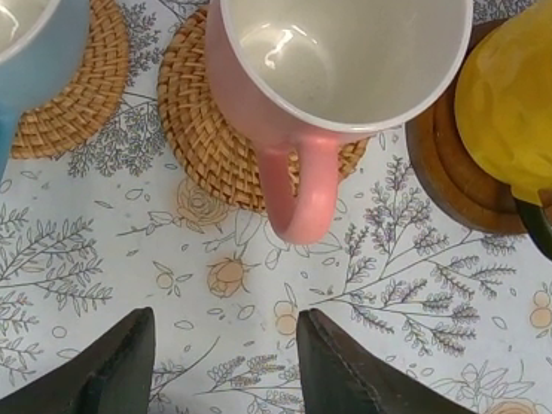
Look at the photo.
Where along the depth axis is the spot at (192,215), counting from the camera? Tell me briefly.
Roughly 11.0in.
Camera distance of the spot at (467,70)? Tell me briefly.
I'd say 11.3in.
How much distance separates the camera from the spot at (353,79)? Tell me briefly.
Roughly 10.4in from the viewpoint.
